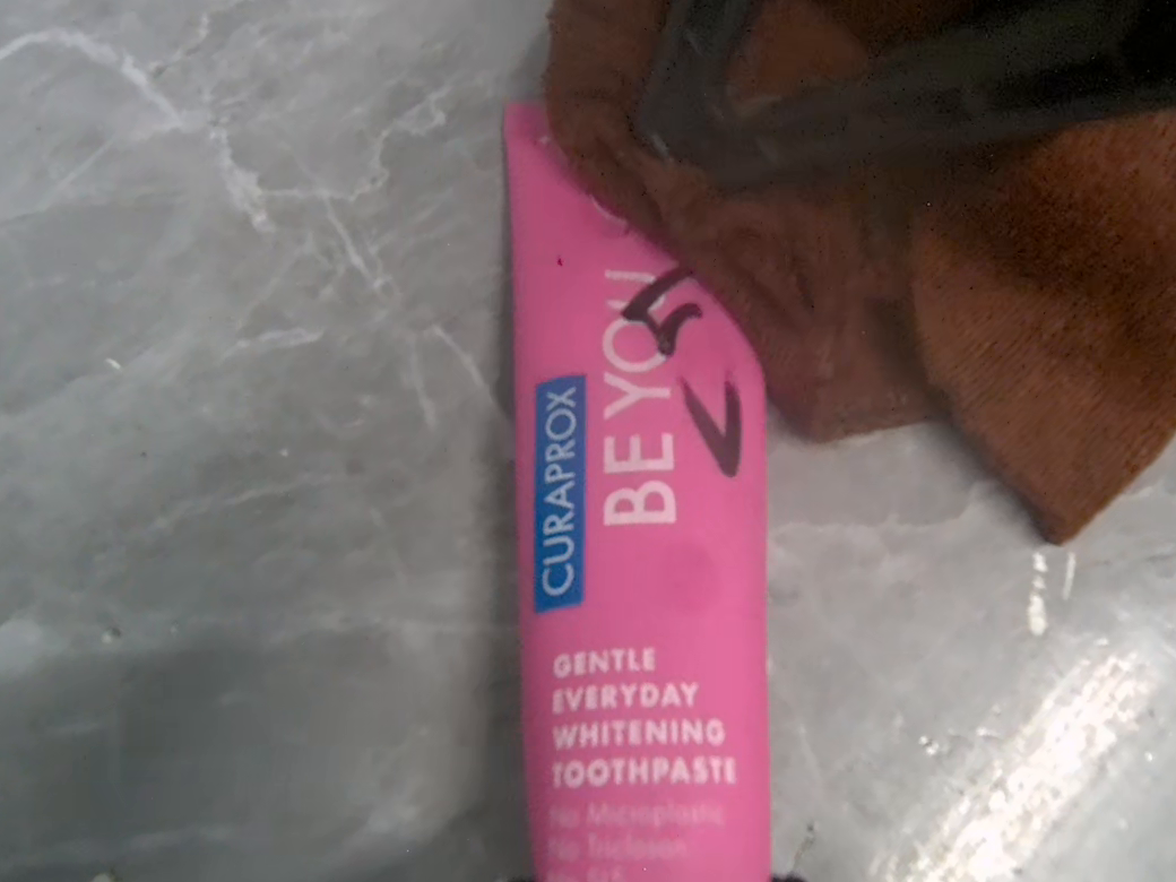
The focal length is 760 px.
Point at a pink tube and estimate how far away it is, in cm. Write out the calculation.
Position in the image: (641, 396)
Edges: (520, 635), (764, 629)
Span in pixels = √((764 - 520)² + (635 - 629)²) = 244 px
Real span ≈ 3.3 cm
Depth = focal length · real span / span in pixels = 760 · 3.3 / 244 = 10.3 cm
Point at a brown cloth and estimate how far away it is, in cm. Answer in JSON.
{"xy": [1018, 288], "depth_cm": 12.4}
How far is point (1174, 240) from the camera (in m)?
0.118
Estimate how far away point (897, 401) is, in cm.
12.4
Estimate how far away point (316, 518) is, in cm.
12.2
